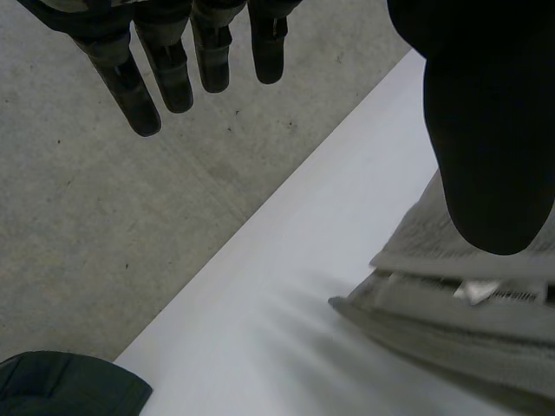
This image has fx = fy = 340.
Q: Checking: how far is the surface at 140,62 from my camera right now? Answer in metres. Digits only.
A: 0.589
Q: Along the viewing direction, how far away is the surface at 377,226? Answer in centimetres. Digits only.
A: 33.5
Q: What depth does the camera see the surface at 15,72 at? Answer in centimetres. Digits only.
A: 51.6
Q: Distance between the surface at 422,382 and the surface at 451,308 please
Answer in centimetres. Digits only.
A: 5.0
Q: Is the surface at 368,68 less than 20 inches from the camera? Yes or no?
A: no
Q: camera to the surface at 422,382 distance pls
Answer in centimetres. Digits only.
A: 19.2
